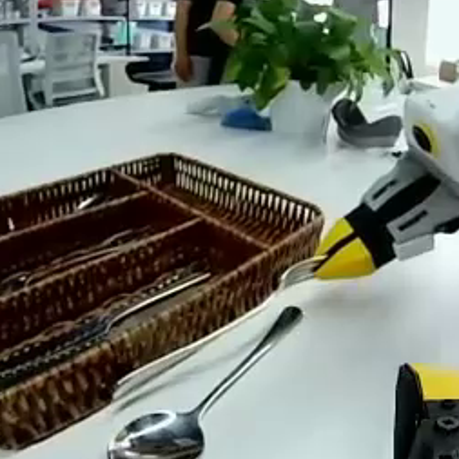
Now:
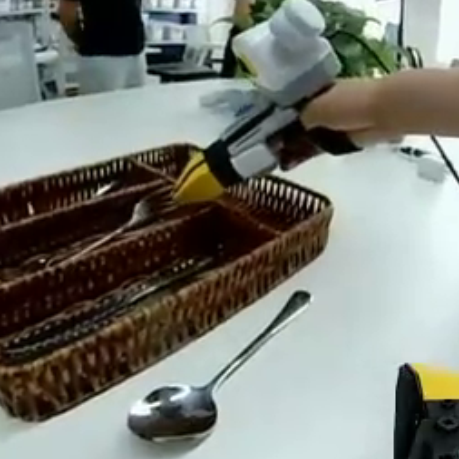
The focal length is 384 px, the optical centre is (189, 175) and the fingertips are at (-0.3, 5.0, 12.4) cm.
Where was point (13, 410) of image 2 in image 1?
out of view
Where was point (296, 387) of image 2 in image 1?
[288, 409]
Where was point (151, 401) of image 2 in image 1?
[133, 430]
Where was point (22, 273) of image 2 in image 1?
[0, 292]
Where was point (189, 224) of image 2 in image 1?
[173, 238]
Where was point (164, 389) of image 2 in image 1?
[147, 416]
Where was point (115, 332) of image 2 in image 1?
[91, 359]
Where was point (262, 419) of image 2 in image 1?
[252, 442]
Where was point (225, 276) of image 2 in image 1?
[210, 295]
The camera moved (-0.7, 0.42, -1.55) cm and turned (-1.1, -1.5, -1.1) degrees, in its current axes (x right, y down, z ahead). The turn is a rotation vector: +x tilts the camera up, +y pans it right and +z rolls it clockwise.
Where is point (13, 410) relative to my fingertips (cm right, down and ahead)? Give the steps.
In image 1: out of view, so can't triangulate
Depth by eye ≈ 18.3 cm
Right of the camera ≈ -10.7 cm
Down from the camera ≈ 14.3 cm
From the fingertips = (right, down, depth) − fingertips = (-10.7, 14.3, 18.3) − (-0.3, 5.0, 12.4) = (-10.4, 9.3, 5.9) cm
Would the fingertips close on that exact spot? no
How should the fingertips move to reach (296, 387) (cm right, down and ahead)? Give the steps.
In image 1: (288, 409)
Lens distortion: too large to triangulate
Depth by eye ≈ 22.7 cm
Right of the camera ≈ 7.3 cm
Down from the camera ≈ 14.5 cm
From the fingertips = (right, down, depth) − fingertips = (7.3, 14.5, 22.7) − (-0.3, 5.0, 12.4) = (7.6, 9.5, 10.3) cm
Would the fingertips close on that exact spot? no
